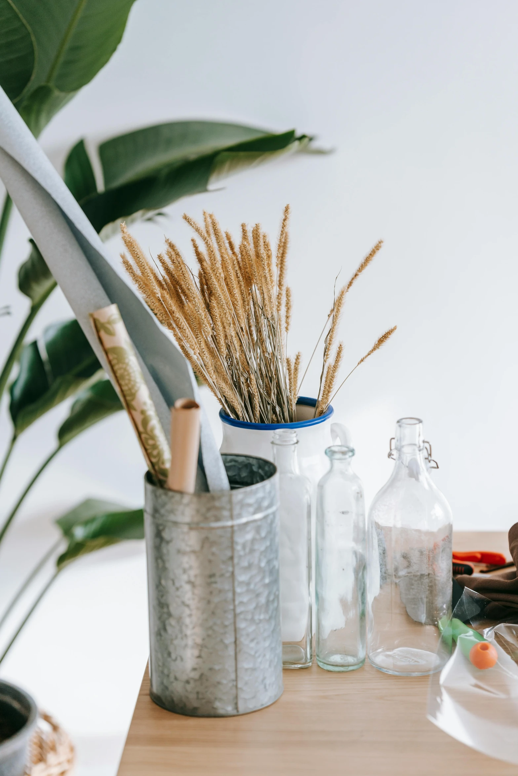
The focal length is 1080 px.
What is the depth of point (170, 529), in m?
1.001
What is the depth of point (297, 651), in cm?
111.2
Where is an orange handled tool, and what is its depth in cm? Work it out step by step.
Pixel: (481, 558)
Opposite edges: (453, 555), (505, 559)
Span in pixels = √((505 - 453)² + (559 - 555)²) = 52 px
Physical span ≈ 6.7 cm
Depth = focal length · physical span / span in pixels = 1080 · 6.7 / 52 = 139.2 cm
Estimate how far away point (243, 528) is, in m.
1.001
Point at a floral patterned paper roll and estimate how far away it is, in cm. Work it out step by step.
Pixel: (132, 389)
Opposite edges: (102, 307), (165, 481)
Span in pixels = √((165 - 102)² + (481 - 307)²) = 185 px
Physical span ≈ 16.8 cm
Depth = focal length · physical span / span in pixels = 1080 · 16.8 / 185 = 98.1 cm
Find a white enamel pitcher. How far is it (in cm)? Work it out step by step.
Pixel: (305, 435)
Opposite edges: (223, 435), (350, 442)
Span in pixels = √((350 - 223)² + (442 - 435)²) = 127 px
Physical span ≈ 13.6 cm
Depth = focal length · physical span / span in pixels = 1080 · 13.6 / 127 = 115.7 cm
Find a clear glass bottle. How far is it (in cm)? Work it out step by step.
Pixel: (408, 562)
Opposite edges: (405, 673), (412, 417)
Span in pixels = √((412 - 405)² + (673 - 417)²) = 256 px
Physical span ≈ 26.2 cm
Depth = focal length · physical span / span in pixels = 1080 · 26.2 / 256 = 110.5 cm
